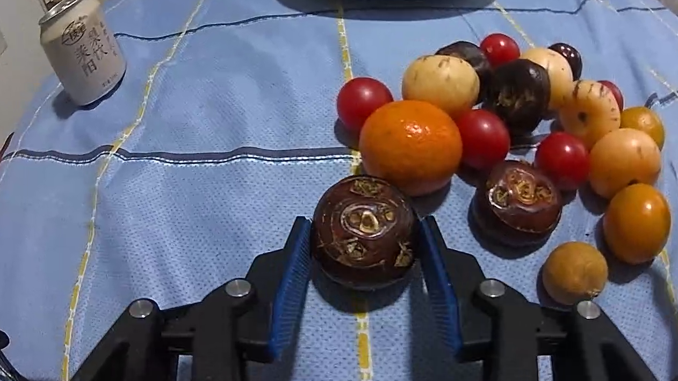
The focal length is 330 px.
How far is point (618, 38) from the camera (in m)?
0.246
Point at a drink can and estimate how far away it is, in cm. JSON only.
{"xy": [86, 71], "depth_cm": 19.3}
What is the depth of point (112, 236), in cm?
13.2
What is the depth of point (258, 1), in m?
0.309
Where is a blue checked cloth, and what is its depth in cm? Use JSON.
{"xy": [221, 117], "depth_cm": 19.3}
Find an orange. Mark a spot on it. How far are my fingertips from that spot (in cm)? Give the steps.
Where the fingertips would meet: at (363, 231), depth ≈ 13.1 cm
Orange: at (409, 141), depth ≈ 13.1 cm
Ahead = object depth - fingertip depth = 13.1 - 13.1 = 0.0 cm
Right of the fingertips ≈ 1.8 cm
Down from the fingertips ≈ -3.6 cm
Distance = sqrt(ahead^2 + right^2 + down^2) = sqrt(0.0^2 + 1.8^2 + (-3.6)^2) = 4.0 cm
